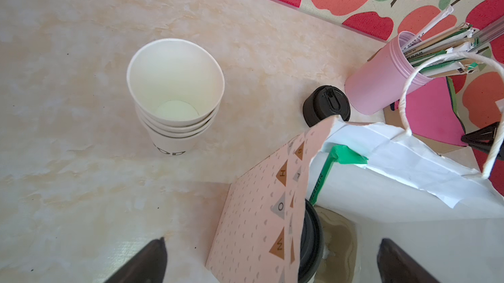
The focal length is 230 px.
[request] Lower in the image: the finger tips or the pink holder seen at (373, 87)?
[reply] the finger tips
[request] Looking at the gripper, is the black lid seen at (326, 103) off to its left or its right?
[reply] right
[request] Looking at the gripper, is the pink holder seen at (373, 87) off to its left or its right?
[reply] right
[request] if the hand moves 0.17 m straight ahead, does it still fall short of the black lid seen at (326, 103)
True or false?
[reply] true
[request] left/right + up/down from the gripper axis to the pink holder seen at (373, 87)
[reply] 213 mm to the right, 67 mm down
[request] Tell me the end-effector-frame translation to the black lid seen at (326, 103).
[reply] 106 mm to the right, 80 mm down, 341 mm forward
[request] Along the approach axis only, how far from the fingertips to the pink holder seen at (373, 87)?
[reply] 387 mm
